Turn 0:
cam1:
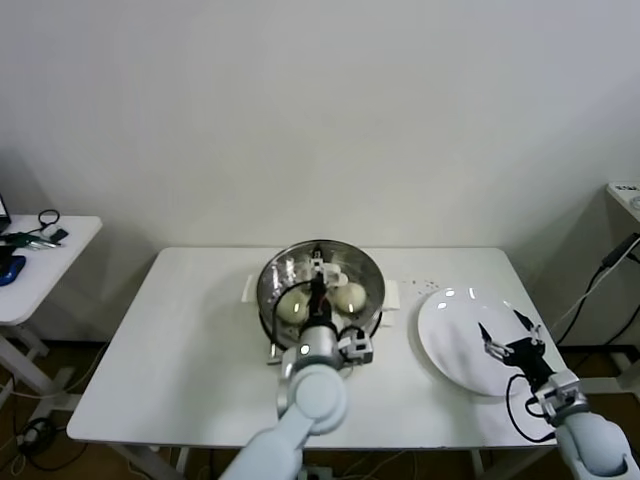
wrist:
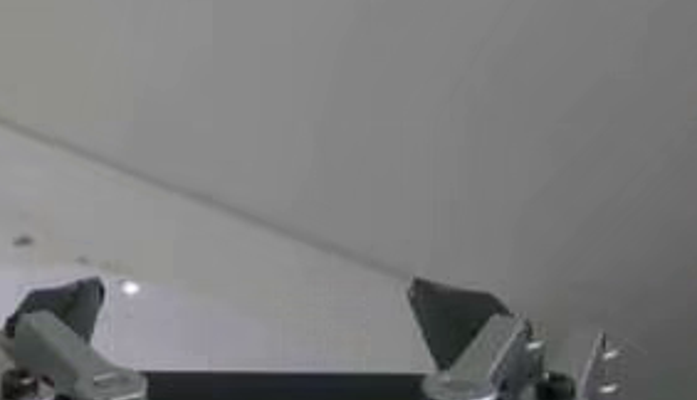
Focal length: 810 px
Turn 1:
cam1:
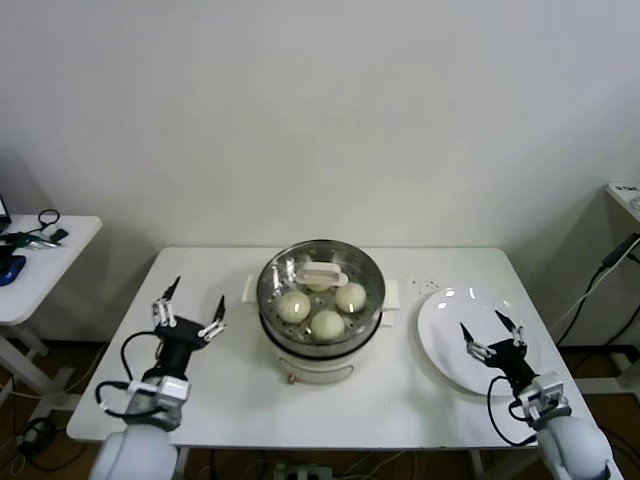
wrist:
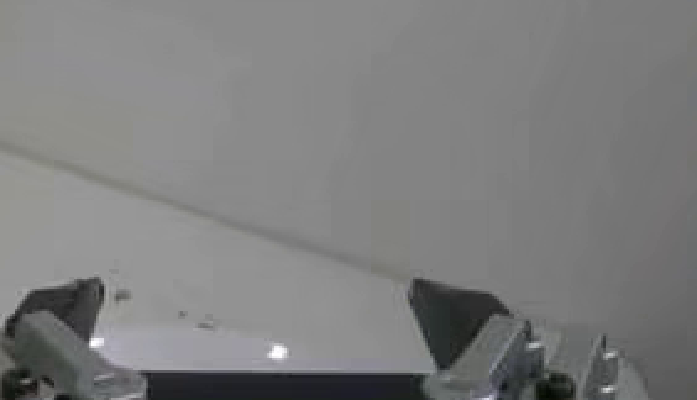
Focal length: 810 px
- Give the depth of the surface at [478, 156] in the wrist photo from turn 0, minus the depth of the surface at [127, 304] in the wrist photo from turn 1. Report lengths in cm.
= 12
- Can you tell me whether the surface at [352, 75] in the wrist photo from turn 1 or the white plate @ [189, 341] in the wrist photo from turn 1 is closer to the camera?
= white plate @ [189, 341] in the wrist photo from turn 1
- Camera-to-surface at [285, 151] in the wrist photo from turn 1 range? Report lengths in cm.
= 61
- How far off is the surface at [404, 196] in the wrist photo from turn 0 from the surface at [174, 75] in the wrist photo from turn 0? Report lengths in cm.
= 19
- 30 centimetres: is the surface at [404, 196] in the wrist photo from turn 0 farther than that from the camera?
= yes
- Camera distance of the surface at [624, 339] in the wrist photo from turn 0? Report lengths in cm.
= 65
